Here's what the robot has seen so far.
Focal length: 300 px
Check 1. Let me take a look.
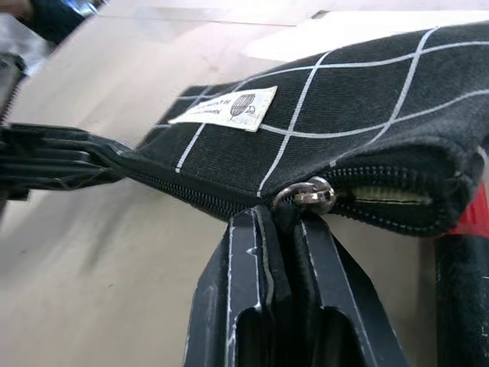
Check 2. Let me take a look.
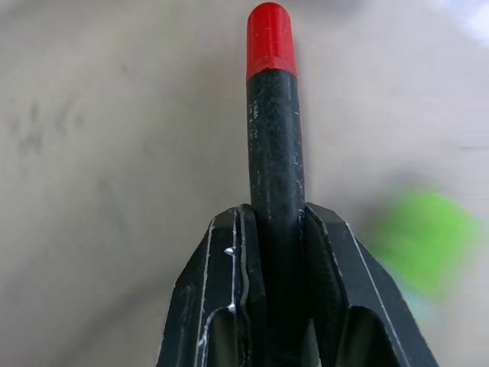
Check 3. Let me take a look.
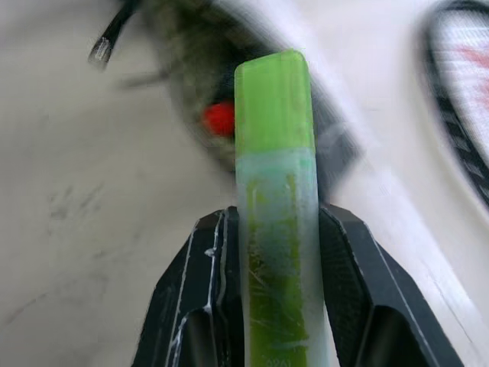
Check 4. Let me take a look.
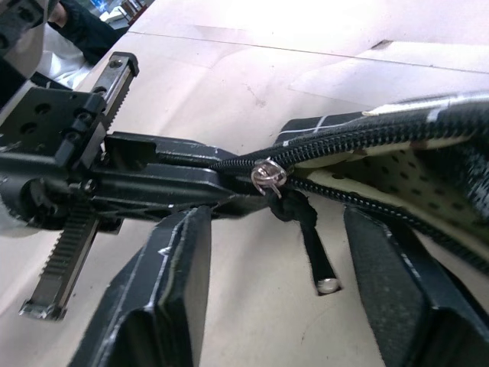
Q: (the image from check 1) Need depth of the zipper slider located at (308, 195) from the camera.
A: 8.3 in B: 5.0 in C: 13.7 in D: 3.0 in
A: D
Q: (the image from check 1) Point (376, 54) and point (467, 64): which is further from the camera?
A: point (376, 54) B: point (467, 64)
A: A
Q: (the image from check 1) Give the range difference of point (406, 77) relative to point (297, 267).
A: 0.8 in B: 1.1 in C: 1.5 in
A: C
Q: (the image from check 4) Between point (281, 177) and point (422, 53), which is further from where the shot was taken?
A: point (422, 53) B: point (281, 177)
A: A
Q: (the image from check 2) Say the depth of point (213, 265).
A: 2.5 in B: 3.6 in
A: A
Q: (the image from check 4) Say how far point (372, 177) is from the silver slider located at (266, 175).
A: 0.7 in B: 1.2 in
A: B
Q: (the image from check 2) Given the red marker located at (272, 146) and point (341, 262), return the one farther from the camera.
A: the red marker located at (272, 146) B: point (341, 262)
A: A
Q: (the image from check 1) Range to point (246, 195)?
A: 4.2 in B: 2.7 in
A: A
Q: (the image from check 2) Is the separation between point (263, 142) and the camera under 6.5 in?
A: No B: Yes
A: B
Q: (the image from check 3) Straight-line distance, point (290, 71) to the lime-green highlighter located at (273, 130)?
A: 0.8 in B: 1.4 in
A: A
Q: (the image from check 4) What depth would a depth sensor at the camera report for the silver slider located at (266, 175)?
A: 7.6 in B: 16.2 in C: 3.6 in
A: C
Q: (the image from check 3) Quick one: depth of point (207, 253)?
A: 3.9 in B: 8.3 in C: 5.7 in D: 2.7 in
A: D
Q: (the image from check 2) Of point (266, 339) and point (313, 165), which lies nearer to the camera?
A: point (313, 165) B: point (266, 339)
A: B
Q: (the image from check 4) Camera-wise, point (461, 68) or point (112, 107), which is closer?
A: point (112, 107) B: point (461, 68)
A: A
